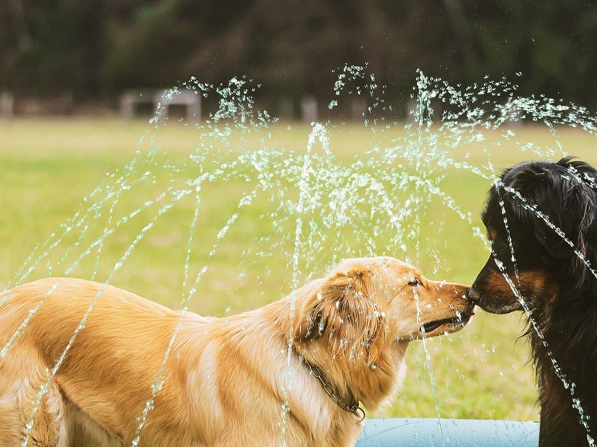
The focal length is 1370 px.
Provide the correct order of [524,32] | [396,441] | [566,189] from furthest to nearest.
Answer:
[524,32] → [396,441] → [566,189]

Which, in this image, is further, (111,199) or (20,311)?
(111,199)

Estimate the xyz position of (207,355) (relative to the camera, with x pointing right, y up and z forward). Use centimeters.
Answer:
(-33, -48, 500)

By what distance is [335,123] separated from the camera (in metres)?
43.1

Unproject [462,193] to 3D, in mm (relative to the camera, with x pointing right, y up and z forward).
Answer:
(2652, 496, 22220)

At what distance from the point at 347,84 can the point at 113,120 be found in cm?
903

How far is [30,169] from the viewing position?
2497 centimetres

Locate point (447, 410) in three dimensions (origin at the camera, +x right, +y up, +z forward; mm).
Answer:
(912, -1142, 8328)

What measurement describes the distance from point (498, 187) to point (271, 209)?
1576 centimetres

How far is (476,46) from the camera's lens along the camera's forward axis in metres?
52.0

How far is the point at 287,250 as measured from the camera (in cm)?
1740

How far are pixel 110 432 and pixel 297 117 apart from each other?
45950 millimetres

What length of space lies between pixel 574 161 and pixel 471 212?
50.2 ft

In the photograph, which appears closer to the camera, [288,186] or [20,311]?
[20,311]

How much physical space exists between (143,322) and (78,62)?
2131 inches

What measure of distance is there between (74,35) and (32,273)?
4489 cm

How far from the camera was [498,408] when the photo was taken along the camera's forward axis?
8471mm

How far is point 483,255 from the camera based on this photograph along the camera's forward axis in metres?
16.2

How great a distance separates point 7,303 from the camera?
515 centimetres

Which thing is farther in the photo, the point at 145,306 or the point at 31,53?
the point at 31,53

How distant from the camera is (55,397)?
5018 mm

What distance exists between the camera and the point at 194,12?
2171 inches

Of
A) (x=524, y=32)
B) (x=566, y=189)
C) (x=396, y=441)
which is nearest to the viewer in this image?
(x=566, y=189)
